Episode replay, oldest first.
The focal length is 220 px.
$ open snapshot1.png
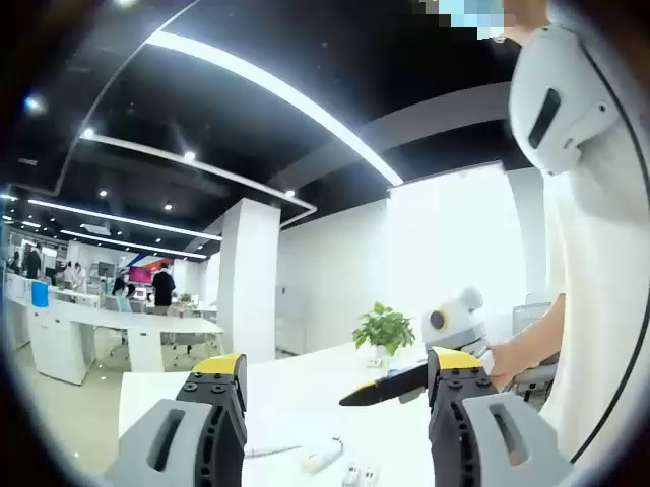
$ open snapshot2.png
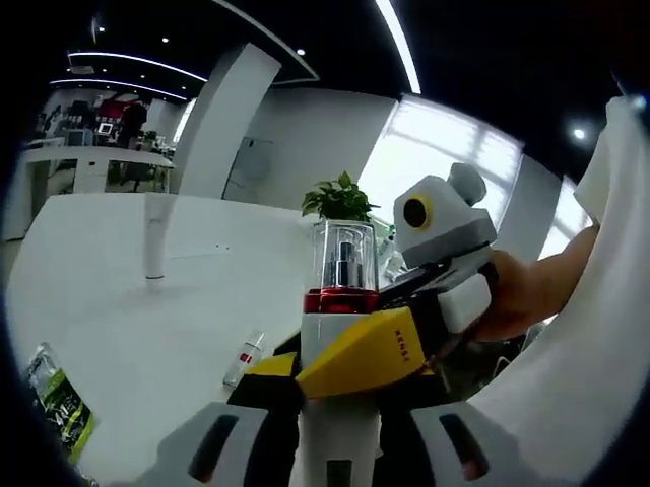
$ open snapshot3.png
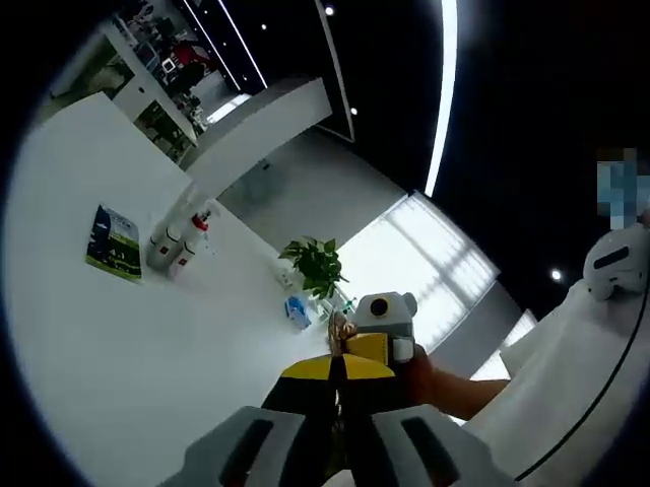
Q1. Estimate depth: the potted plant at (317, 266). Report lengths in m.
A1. 1.13 m.

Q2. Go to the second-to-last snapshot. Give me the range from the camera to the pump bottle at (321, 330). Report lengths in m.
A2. 0.09 m.

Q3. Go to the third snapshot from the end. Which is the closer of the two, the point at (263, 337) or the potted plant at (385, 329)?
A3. The potted plant at (385, 329).

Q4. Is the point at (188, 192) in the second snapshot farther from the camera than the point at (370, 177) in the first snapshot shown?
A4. No.

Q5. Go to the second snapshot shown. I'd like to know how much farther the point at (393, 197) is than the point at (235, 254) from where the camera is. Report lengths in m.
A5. 1.75 m.

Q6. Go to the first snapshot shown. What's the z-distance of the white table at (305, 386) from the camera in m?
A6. 0.86 m.

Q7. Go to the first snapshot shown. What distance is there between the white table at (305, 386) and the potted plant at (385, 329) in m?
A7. 0.53 m.

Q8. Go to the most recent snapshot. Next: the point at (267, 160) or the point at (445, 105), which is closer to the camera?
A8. The point at (445, 105).

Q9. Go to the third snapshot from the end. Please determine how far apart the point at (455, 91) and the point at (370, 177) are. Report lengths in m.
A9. 1.90 m.

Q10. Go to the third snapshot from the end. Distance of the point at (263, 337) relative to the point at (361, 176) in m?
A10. 2.75 m.

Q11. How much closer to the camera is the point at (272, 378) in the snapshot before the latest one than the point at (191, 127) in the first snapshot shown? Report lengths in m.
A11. 1.64 m.

